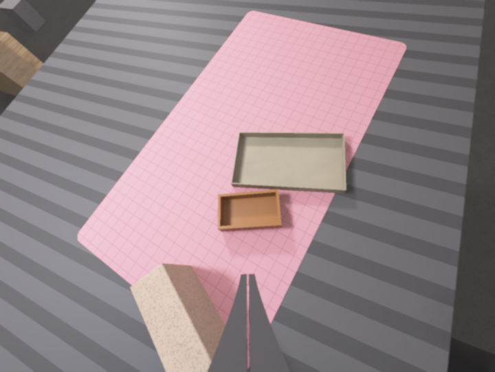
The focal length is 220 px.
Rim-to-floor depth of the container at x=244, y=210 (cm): 1.7 cm
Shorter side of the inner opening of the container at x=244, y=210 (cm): 4.1 cm
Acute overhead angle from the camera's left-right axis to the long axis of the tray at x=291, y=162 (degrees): 7 deg
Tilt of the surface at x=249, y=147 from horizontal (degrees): 0 deg
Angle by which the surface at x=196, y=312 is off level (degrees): 90 deg
